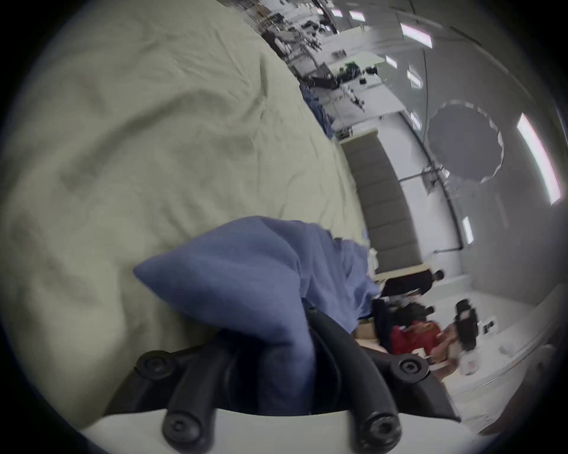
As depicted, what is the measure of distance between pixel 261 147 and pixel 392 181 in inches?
47.47

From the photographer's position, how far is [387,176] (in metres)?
1.05

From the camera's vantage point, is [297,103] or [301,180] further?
[297,103]

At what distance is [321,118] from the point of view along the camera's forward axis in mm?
695

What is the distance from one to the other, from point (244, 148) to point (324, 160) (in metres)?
0.35

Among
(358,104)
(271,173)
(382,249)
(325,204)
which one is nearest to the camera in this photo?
(271,173)

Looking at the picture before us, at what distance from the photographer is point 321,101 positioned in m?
3.01

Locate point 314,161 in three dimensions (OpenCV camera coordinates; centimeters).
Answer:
(6.4, -14.1, 33.7)

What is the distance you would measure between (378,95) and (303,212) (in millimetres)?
3683

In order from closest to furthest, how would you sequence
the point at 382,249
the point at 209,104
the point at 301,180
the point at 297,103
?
the point at 209,104, the point at 301,180, the point at 297,103, the point at 382,249

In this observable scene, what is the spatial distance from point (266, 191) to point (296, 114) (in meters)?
0.32

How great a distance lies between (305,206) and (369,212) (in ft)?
3.43

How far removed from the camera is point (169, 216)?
76 millimetres

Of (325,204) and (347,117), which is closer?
(325,204)

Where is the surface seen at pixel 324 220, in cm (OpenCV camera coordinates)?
(7.0, -1.2, 28.9)

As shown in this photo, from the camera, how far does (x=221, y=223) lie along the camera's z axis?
10.6 centimetres

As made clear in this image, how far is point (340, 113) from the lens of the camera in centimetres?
263.7

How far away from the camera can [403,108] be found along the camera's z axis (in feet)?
6.15

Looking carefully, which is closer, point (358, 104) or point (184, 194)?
point (184, 194)

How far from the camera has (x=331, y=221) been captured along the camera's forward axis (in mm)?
328

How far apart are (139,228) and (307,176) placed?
0.838ft

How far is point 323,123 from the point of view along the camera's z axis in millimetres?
711

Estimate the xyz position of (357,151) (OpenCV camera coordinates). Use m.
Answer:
(0.609, -0.635, 1.217)
